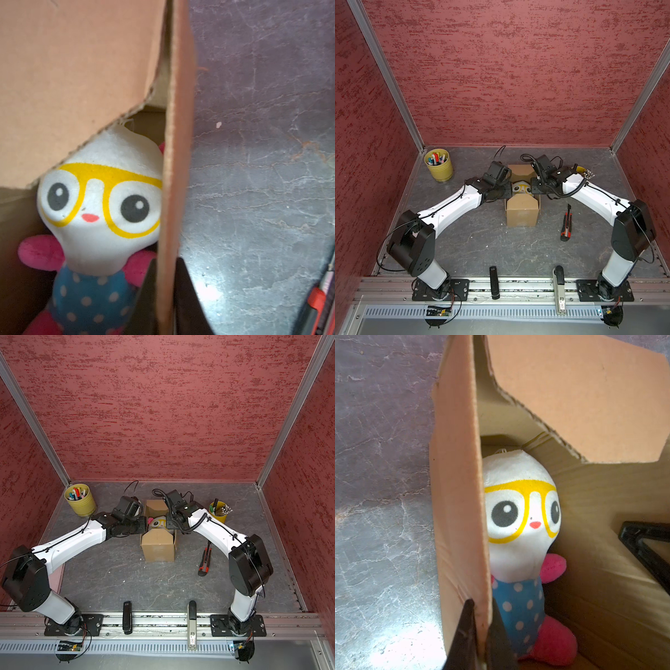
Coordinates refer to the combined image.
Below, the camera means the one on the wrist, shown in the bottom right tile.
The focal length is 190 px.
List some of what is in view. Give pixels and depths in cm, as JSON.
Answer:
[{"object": "plush toy", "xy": [521, 514], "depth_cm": 15.8}]

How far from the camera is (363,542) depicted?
0.589ft

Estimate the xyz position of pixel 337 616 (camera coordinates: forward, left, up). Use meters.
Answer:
(0.166, 0.160, -0.104)

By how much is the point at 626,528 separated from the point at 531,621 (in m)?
0.104

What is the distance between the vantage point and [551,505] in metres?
0.176

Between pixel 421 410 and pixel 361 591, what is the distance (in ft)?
0.648

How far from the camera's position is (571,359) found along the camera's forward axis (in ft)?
0.290

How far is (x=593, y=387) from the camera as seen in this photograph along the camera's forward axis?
0.092 metres

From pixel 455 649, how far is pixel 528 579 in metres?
0.116

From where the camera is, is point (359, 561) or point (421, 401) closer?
point (359, 561)

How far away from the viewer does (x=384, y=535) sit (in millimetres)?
189

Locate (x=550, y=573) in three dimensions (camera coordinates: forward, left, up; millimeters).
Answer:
(200, -47, -67)

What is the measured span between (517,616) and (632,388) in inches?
6.51

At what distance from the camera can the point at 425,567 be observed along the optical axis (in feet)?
0.675

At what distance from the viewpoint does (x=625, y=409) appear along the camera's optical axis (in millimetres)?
99

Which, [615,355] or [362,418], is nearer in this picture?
[615,355]

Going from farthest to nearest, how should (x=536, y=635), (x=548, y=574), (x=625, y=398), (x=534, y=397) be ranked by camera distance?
(x=548, y=574), (x=536, y=635), (x=625, y=398), (x=534, y=397)

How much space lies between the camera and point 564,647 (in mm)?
182
